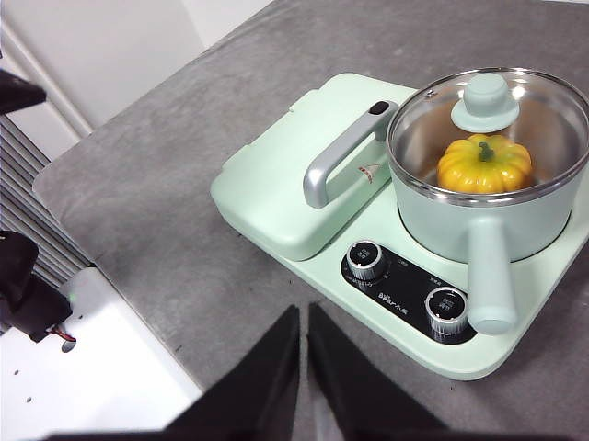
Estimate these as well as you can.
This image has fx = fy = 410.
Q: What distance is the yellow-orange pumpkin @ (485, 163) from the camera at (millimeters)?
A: 369
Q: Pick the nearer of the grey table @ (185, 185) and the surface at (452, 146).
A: surface at (452, 146)
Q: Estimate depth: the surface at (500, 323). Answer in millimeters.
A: 270
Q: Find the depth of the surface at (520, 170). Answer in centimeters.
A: 35.8
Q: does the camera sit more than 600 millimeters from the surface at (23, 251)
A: Nope
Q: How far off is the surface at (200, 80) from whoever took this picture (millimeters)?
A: 844
